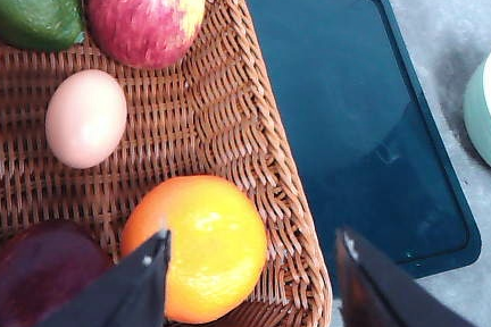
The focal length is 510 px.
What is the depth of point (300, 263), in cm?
29.3
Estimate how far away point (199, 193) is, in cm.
27.4
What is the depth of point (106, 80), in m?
0.304
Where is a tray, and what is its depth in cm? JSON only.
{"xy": [376, 172], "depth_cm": 41.4}
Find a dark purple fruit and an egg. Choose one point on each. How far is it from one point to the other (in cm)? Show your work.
Dark purple fruit: at (51, 260), depth ~ 23.1 cm
Egg: at (86, 107), depth ~ 28.8 cm
Offset in the image plane ~ 7.0 cm
Depth offset = 28.8 - 23.1 = 5.7 cm
Straight-line distance = sqrt(offset in the image plane**2 + depth offset**2) = sqrt(7.0**2 + 5.7**2) = 9.0 cm
